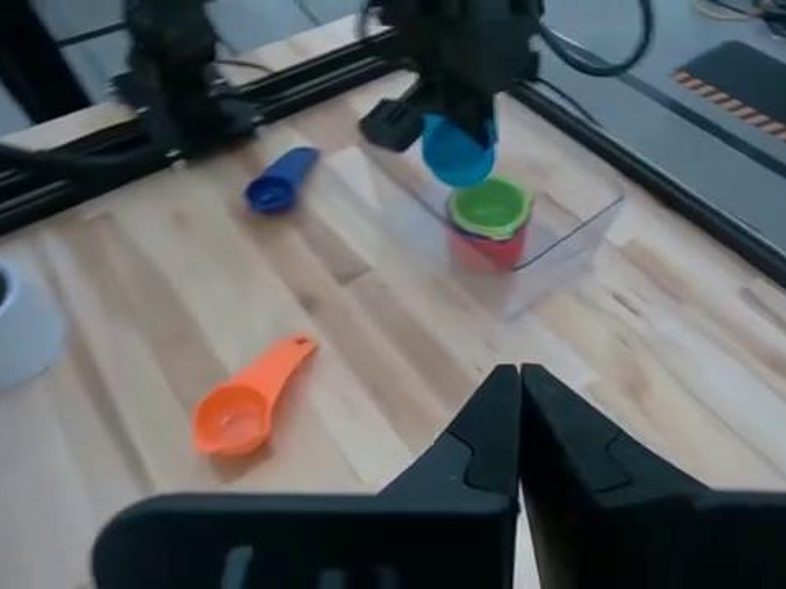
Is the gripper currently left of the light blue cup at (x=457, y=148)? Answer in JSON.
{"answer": false}
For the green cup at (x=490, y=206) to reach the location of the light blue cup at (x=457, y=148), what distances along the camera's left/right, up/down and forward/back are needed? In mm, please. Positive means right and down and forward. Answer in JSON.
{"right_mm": -32, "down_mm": -45, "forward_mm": -49}
